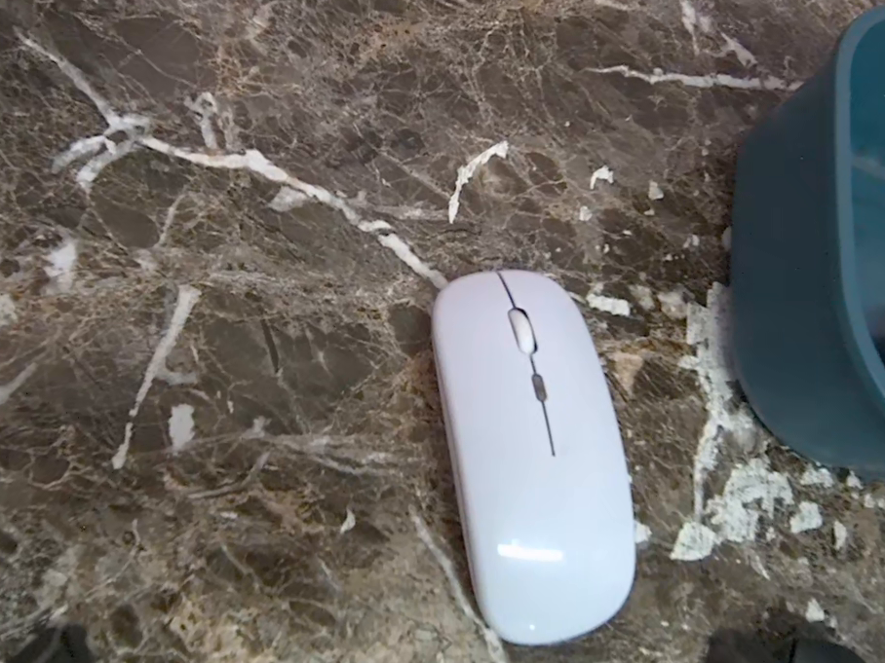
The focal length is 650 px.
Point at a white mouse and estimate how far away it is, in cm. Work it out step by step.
Position in the image: (537, 449)
Endpoints: (453, 468), (621, 440)
Size in pixels = sqrt((621 - 453)^2 + (468 - 440)^2) = 170 px
True size ≈ 5.6 cm
Depth = focal length * true size / size in pixels = 650 * 5.6 / 170 = 21.4 cm
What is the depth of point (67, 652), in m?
0.087
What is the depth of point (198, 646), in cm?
18.4
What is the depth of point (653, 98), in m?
0.284
